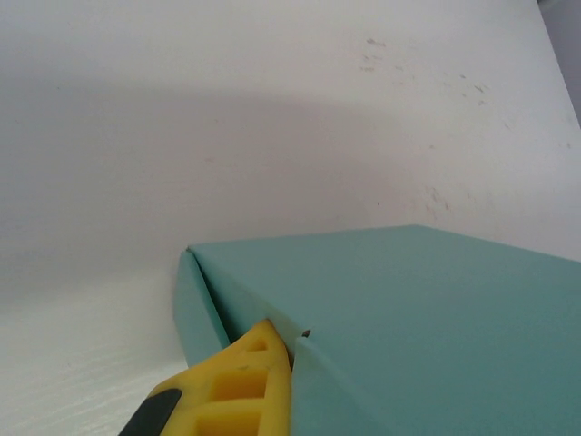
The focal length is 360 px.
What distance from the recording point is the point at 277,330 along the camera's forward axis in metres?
0.089

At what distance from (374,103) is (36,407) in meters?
0.270

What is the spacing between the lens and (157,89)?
188 millimetres

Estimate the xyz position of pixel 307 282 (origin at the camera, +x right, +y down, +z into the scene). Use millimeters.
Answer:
(6, 21, 115)

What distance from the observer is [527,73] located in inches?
17.14

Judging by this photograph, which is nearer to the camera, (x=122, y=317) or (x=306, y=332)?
(x=306, y=332)

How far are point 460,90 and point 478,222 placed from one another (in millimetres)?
134

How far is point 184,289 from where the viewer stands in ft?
0.499

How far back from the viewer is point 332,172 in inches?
9.40

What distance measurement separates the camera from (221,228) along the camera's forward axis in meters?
0.190

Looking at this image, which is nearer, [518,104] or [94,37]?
[94,37]

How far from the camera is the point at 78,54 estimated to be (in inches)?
6.75

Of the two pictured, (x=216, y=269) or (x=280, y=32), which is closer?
(x=216, y=269)

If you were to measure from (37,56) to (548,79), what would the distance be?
1.840ft

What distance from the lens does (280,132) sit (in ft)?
0.734

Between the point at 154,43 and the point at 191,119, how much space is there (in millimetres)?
46

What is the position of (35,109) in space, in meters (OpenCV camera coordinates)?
(-0.112, -0.048, 0.157)
